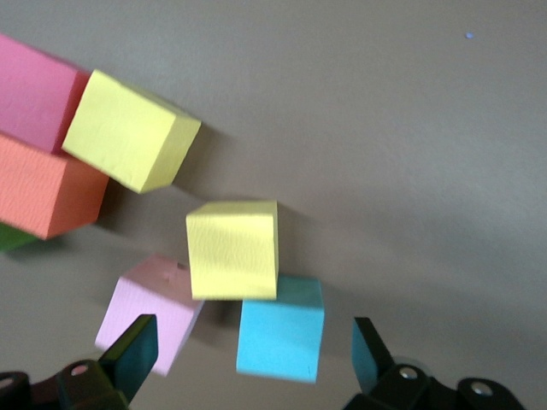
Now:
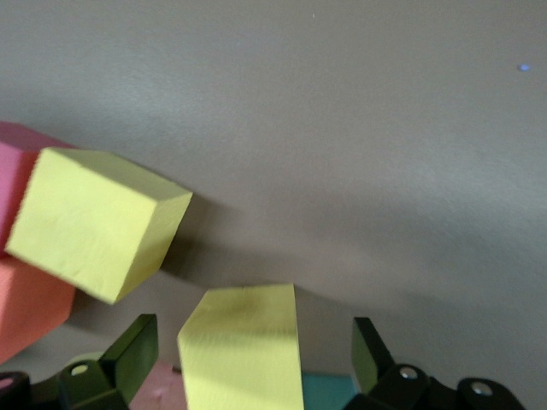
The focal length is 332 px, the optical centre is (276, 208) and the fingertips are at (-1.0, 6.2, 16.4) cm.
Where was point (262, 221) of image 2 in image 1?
[255, 149]
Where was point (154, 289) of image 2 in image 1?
[166, 199]
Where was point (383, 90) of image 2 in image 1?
[356, 47]
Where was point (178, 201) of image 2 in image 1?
[190, 124]
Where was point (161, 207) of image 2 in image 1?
[179, 122]
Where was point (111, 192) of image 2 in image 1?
[143, 106]
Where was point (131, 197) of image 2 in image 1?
[157, 111]
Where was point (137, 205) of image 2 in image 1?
[161, 117]
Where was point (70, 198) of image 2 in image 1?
[112, 109]
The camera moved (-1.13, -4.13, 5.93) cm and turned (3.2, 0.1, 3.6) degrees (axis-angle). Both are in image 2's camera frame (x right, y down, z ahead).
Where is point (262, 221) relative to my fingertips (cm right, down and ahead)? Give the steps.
Match in image 1: (255, 149)
Lens distortion: small
Corrected for the turn = (255, 149) rotated by (-3.2, -0.1, -3.6) degrees = (252, 169)
Parallax in y = 169 − 221 = -52 px
Pixels from centre = 169 − 208 = -39 px
Depth = (focal length × move down − pixels from centre × move ahead) / parallax = (332 × (-4.13) − (-39) × 5.93) / (-52) = (-1371.16 − (-231.27)) / (-52) = -1139.89 / (-52) = 21.9 cm
Right of the camera = (x − centre x) × depth / focal length = (262 − 276) × 21.9 / 332 = -0.9 cm
Down from the camera = (y − centre y) × depth / focal length = (221 − 208) × 21.9 / 332 = 0.9 cm
Offset = (right, down, depth) − fingertips = (-0.9, 0.9, 21.9) − (-1.0, 6.2, 16.4) = (0.1, -5.3, 5.5) cm
Would the fingertips close on that exact spot? no
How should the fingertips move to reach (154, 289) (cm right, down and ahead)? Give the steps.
Match in image 1: (166, 199)
Lens distortion: small
Corrected for the turn = (166, 199) rotated by (-3.2, -0.1, -3.6) degrees = (166, 224)
Parallax in y = 224 − 289 = -65 px
Pixels from centre = 224 − 208 = 16 px
Depth = (focal length × move down − pixels from centre × move ahead) / parallax = (332 × (-4.13) − 16 × 5.93) / (-65) = (-1371.16 − 94.88) / (-65) = -1466.04 / (-65) = 22.6 cm
Right of the camera = (x − centre x) × depth / focal length = (154 − 276) × 22.6 / 332 = -8.3 cm
Down from the camera = (y − centre y) × depth / focal length = (289 − 208) × 22.6 / 332 = 5.5 cm
Offset = (right, down, depth) − fingertips = (-8.3, 5.5, 22.6) − (-1.0, 6.2, 16.4) = (-7.3, -0.7, 6.2) cm
Would the fingertips close on that exact spot? no
